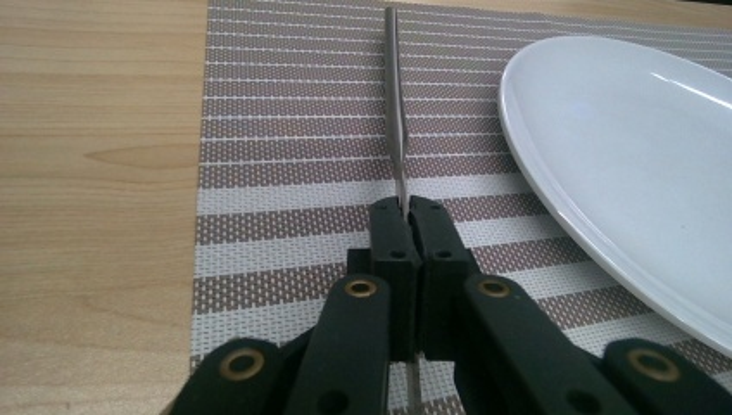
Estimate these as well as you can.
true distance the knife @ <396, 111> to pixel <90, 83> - 13 cm
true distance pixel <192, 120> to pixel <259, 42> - 7 cm
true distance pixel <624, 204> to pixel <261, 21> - 20 cm
